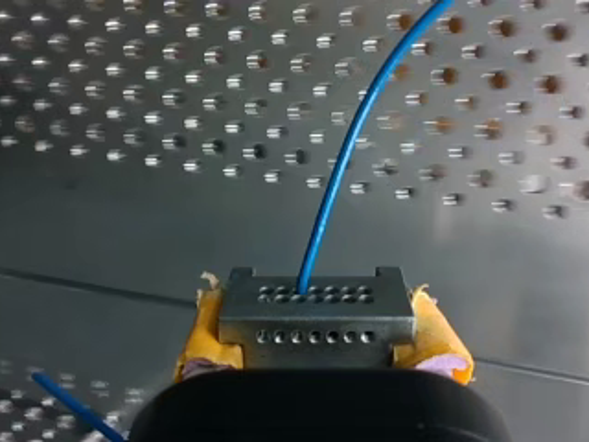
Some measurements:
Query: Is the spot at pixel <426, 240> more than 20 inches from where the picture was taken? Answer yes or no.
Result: No.
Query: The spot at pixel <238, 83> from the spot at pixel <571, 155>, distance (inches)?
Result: 5.6 inches.
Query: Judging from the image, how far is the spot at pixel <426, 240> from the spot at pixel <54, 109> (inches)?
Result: 7.4 inches.
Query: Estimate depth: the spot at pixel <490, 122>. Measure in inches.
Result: 8.9 inches.
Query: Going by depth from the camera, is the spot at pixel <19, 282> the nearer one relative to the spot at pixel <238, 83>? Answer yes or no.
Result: No.
